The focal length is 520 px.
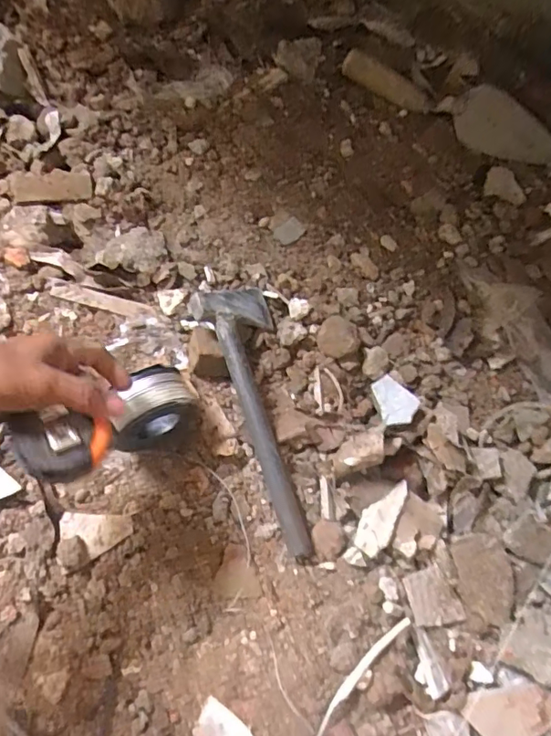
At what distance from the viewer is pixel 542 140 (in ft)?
2.30

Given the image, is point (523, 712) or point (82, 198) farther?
point (82, 198)

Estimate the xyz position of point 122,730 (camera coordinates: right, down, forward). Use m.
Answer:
(-0.126, 0.298, 0.425)

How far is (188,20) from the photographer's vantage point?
0.76 m

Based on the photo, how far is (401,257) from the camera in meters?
0.62

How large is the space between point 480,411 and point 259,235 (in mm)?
329

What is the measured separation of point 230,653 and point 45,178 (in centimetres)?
56.7

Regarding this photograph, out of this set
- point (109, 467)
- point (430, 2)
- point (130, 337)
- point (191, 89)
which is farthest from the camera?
point (430, 2)

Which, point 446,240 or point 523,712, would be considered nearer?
point 523,712

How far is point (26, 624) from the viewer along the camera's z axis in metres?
0.44

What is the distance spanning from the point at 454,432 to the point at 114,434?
1.140 ft

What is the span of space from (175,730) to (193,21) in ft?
2.89

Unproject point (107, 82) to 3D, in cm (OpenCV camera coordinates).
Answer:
(-22.5, -38.1, 69.0)

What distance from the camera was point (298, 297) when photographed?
59.3 centimetres

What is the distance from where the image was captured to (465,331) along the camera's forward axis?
1.895ft

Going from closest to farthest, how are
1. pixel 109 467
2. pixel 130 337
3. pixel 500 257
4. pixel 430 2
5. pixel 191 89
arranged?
1. pixel 109 467
2. pixel 130 337
3. pixel 500 257
4. pixel 191 89
5. pixel 430 2

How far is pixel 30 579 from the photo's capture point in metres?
0.46

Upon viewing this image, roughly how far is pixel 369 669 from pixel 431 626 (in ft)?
0.24

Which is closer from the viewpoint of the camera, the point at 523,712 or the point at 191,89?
the point at 523,712

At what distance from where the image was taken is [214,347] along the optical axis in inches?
21.88

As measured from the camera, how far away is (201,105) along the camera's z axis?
69.5 cm

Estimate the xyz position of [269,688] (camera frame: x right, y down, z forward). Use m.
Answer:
(-0.005, 0.274, 0.443)

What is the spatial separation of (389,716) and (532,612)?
176 millimetres
